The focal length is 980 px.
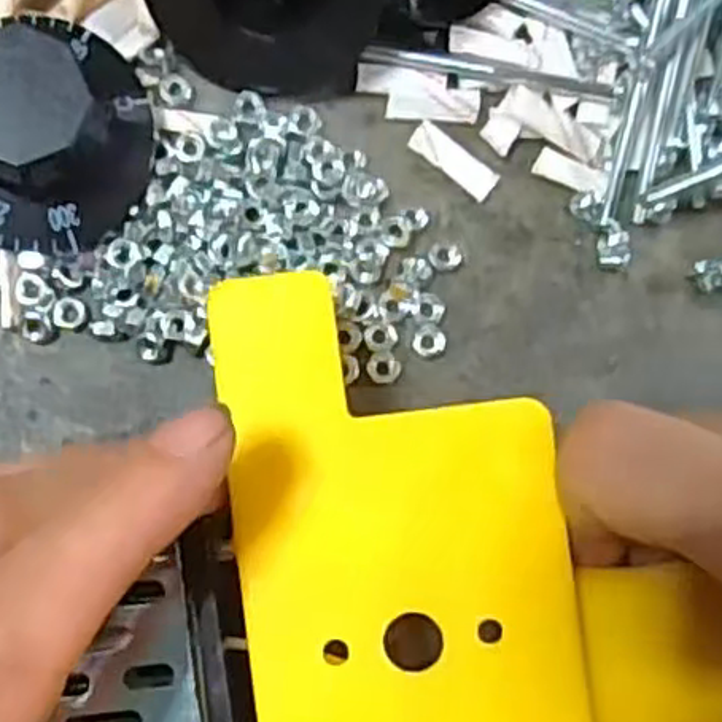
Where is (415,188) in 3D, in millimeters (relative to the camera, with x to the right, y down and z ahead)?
(12, -38, 230)

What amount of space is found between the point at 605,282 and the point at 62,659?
6.07 inches

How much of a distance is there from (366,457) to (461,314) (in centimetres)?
6.3

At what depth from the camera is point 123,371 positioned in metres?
0.213

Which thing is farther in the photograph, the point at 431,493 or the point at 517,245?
the point at 517,245

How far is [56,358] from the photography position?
212 millimetres

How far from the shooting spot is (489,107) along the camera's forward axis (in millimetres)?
232

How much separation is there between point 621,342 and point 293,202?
0.264 ft

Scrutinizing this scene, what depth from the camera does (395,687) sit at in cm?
16.9

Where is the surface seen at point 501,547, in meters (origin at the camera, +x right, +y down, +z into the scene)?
(0.025, 0.033, 0.174)

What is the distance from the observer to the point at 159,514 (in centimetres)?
13.4

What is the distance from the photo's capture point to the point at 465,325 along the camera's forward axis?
22.7 cm

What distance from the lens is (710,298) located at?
0.775 feet

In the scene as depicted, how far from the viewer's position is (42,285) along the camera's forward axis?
8.25 inches

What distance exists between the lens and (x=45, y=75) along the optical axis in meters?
0.192

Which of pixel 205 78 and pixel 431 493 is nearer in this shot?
pixel 431 493

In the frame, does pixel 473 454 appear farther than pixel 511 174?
No

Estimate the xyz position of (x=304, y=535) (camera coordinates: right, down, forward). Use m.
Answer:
(-0.010, 0.031, 0.172)

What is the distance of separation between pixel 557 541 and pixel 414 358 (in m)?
0.061

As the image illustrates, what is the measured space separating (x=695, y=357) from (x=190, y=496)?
0.140 meters

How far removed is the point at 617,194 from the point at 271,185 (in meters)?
0.077
